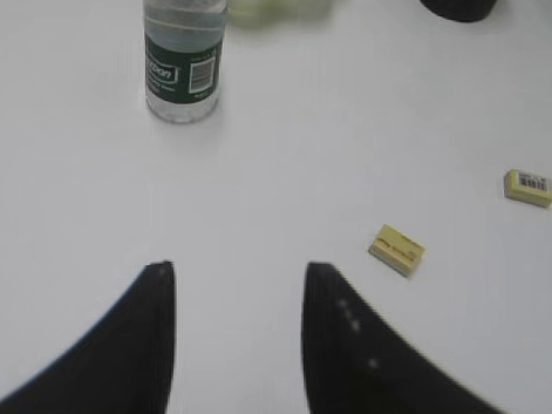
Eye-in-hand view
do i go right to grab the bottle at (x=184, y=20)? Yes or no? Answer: No
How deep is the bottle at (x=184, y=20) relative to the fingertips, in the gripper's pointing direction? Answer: ~28.8 cm
